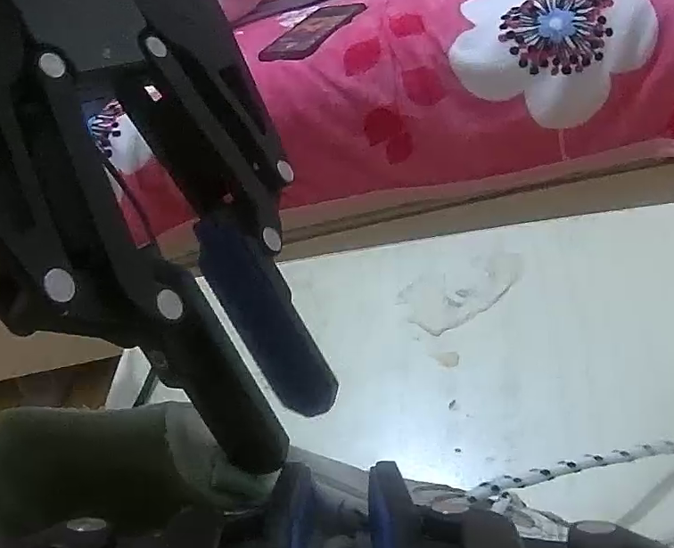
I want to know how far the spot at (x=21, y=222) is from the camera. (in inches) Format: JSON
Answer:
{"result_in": 5.0}
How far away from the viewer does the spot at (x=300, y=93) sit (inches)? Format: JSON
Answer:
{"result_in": 30.0}
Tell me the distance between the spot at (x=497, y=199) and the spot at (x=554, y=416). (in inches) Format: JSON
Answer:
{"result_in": 25.4}
